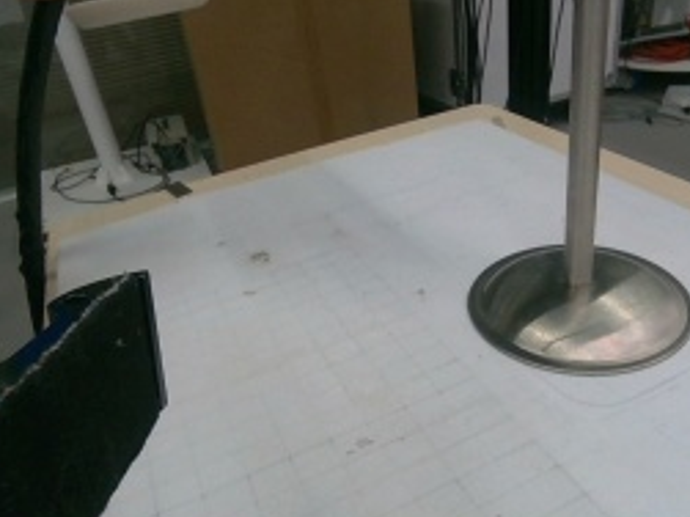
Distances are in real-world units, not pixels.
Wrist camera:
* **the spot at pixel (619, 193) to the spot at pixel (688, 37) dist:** 2879 mm
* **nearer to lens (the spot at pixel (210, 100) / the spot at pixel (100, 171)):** The spot at pixel (210, 100)
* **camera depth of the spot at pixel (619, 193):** 529 mm
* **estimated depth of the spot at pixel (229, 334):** 435 mm
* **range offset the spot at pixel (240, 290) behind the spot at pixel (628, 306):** 104 mm
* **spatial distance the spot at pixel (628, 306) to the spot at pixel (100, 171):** 2604 mm
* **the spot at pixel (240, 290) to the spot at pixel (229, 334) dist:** 58 mm
